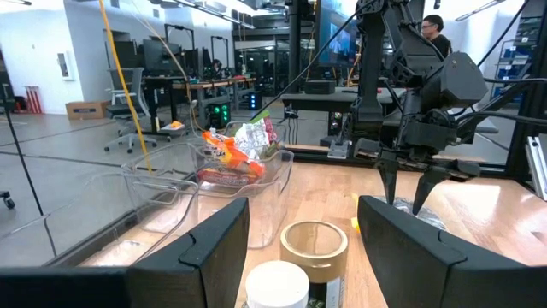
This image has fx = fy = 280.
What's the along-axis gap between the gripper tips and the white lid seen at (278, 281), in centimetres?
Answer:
5 cm
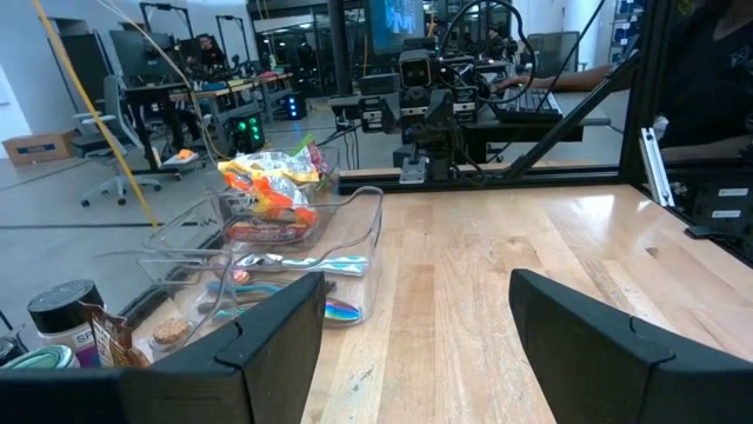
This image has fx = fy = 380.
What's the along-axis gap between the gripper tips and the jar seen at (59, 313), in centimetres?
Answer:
15 cm
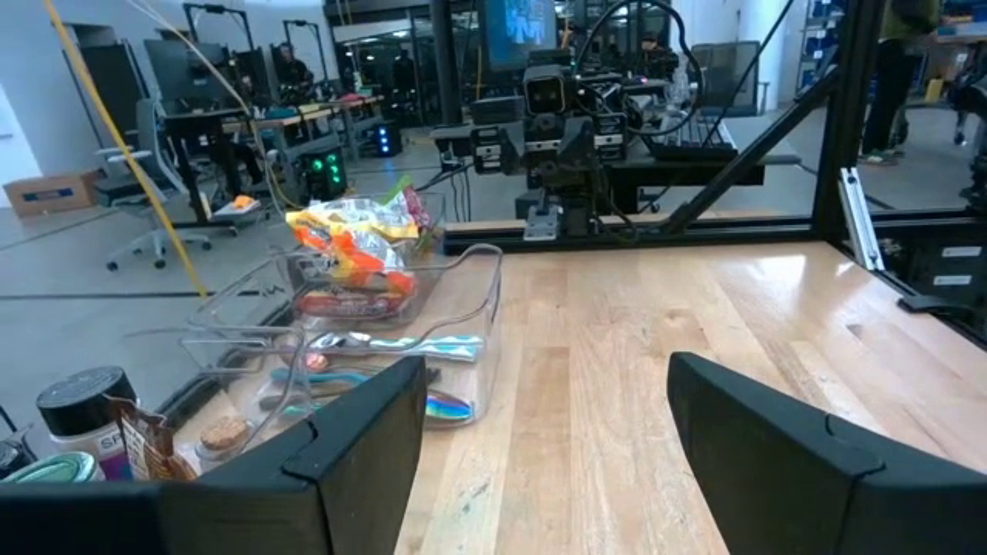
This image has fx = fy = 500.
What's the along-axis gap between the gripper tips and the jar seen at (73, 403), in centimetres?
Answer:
15 cm
